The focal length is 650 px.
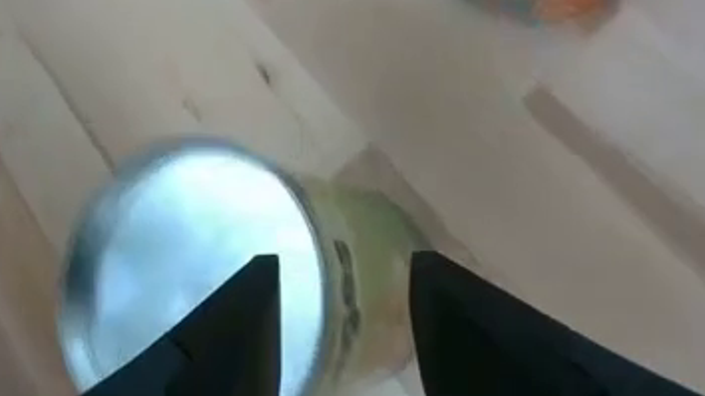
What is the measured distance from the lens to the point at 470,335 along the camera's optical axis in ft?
0.271

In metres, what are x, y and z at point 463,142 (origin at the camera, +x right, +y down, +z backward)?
(0.035, -0.018, -0.215)

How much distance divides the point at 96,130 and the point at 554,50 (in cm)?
18.4

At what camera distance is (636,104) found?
199 mm

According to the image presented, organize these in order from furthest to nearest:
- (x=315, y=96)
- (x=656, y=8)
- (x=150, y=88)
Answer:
(x=150, y=88), (x=315, y=96), (x=656, y=8)

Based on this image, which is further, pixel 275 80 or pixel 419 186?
pixel 275 80

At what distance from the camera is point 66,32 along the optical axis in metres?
0.280

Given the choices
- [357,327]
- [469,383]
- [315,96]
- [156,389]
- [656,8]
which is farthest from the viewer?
[315,96]

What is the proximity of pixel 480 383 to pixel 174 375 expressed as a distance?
3.7 centimetres

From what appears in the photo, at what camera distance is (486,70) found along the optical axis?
21.5 centimetres

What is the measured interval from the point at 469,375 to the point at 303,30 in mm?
180

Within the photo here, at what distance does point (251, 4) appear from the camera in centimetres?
24.8

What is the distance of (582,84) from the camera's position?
20.5 centimetres

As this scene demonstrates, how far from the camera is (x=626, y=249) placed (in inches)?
7.75

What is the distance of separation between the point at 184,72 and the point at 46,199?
0.086 m

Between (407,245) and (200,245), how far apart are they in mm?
85

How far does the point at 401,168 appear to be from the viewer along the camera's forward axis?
221mm

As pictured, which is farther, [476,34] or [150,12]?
[150,12]

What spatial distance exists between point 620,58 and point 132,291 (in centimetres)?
15.7

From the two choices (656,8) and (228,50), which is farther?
(228,50)

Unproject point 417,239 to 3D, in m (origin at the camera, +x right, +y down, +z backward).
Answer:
(0.020, 0.013, -0.217)

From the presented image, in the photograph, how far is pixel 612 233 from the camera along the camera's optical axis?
0.198 meters

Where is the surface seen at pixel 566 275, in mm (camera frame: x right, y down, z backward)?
(63, 23, -201)
